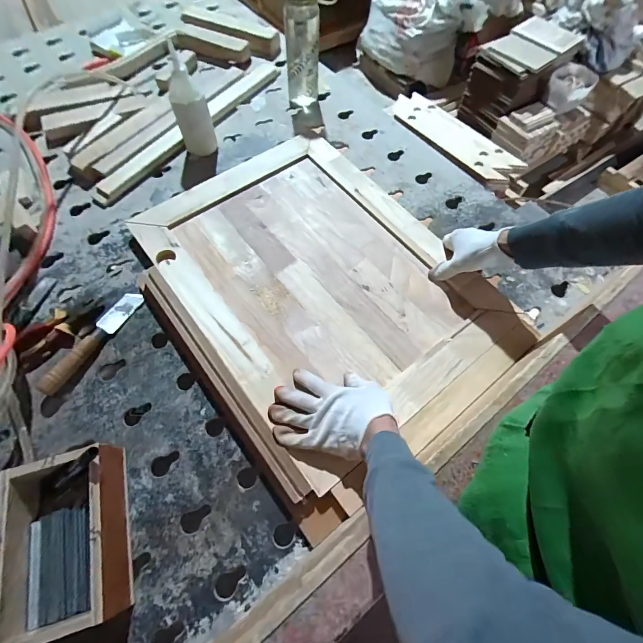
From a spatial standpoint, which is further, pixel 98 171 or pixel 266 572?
pixel 98 171

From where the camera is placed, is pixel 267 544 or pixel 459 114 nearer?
pixel 267 544

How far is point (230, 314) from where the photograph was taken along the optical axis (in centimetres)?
56.9

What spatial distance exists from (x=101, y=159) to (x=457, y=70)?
174.9 centimetres

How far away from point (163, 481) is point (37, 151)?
2.365 feet

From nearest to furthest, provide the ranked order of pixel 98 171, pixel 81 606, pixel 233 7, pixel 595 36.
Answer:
pixel 81 606 → pixel 98 171 → pixel 233 7 → pixel 595 36

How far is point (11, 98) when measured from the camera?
78.0cm

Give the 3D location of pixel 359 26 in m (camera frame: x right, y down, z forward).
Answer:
(0.206, -1.594, 1.902)

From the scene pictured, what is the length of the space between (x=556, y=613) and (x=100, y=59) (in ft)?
3.892

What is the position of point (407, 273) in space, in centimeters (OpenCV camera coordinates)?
(14.9, -8.4, 61.3)

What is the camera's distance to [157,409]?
526 mm

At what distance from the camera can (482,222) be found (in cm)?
70.9

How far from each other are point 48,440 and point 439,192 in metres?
0.805

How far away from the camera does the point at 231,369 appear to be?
524 millimetres

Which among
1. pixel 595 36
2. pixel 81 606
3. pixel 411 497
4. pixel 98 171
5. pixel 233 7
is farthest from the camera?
pixel 595 36

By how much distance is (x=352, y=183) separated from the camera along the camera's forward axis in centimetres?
70.0

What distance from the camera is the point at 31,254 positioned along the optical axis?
0.612 m

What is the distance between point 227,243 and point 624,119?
195.7cm

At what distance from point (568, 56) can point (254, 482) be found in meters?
1.898

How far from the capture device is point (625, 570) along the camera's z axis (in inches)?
6.71

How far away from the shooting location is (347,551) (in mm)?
357

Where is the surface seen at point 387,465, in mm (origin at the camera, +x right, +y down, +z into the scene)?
(62, 137, 333)

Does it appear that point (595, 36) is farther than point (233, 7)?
Yes
